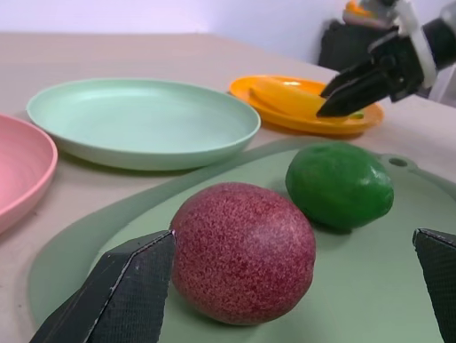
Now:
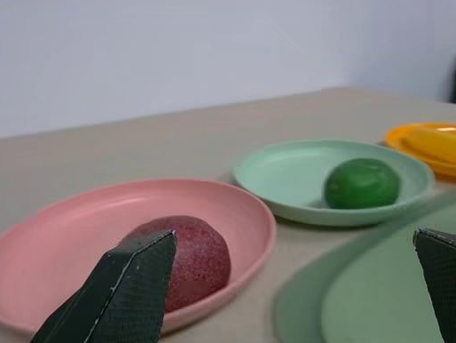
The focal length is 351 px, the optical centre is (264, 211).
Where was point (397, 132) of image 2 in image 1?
[243, 81]
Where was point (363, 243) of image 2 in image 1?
[170, 189]
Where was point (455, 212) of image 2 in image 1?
[278, 161]
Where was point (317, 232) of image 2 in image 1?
[120, 176]
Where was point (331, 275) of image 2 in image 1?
[119, 223]
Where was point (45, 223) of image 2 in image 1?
out of view
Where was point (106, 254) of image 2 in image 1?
on the gripper
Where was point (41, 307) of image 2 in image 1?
out of view
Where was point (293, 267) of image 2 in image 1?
[75, 215]
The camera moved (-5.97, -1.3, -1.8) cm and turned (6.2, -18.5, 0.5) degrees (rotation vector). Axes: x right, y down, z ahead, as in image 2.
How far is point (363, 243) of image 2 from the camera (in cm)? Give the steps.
Same point in image 1: (170, 189)
Lens distortion: small
Corrected for the turn = (170, 189) rotated by (-6.2, 18.5, -0.5) degrees = (286, 228)
Parallax in x = 286 − 363 = -77 px
Pixels from centre = 286 − 264 = 22 px
Depth = (focal length × move right − pixels from centre × move ahead) / parallax = (351 × (-5.97) − 22 × (-1.8)) / (-77) = (-2095.47 − (-39.6)) / (-77) = -2055.87 / (-77) = 26.7 cm
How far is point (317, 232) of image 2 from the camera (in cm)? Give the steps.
Same point in image 1: (120, 176)
Lens distortion: small
Corrected for the turn = (120, 176) rotated by (-6.2, 18.5, -0.5) degrees = (241, 216)
Parallax in x = 241 − 317 = -76 px
Pixels from centre = 241 − 264 = -23 px
Depth = (focal length × move right − pixels from centre × move ahead) / parallax = (351 × (-5.97) − (-23) × (-1.8)) / (-76) = (-2095.47 − 41.4) / (-76) = -2136.87 / (-76) = 28.1 cm
